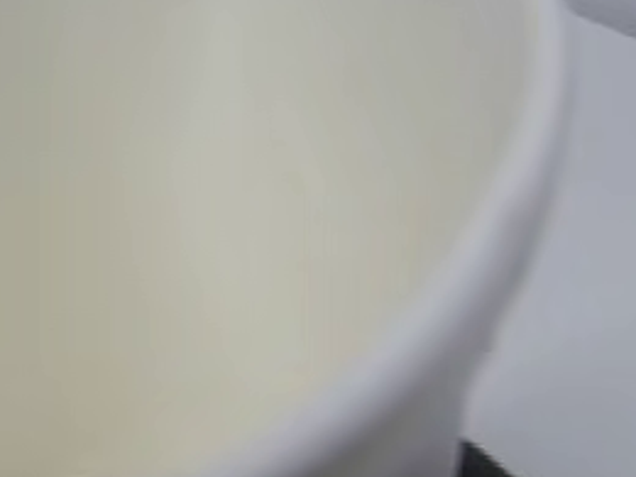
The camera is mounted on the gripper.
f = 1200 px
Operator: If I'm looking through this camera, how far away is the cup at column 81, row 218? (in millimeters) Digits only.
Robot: 124
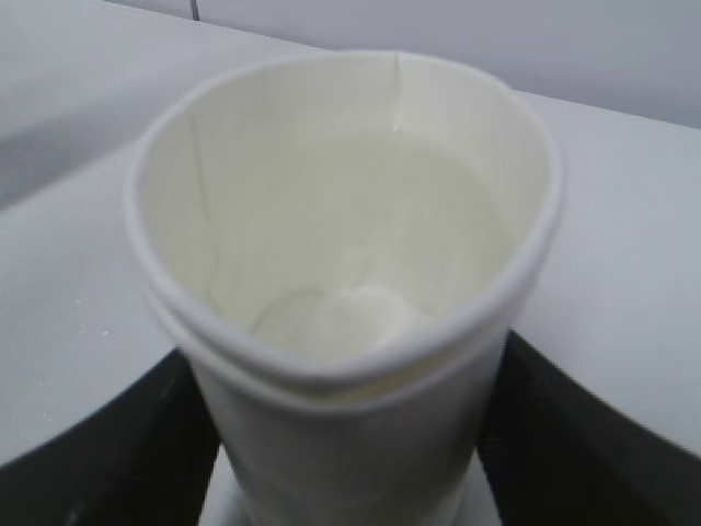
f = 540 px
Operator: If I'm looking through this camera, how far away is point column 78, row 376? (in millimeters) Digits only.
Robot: 162
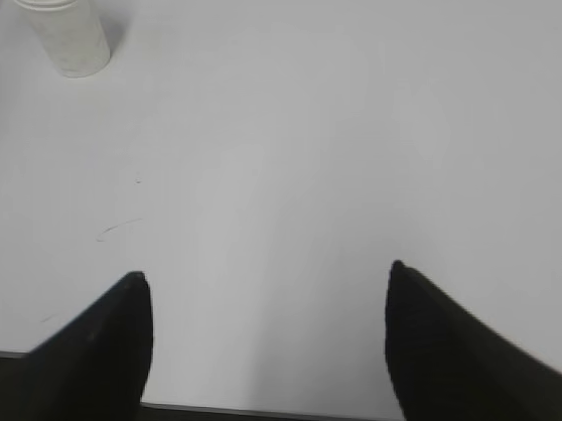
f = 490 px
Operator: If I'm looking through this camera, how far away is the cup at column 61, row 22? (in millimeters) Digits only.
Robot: 406
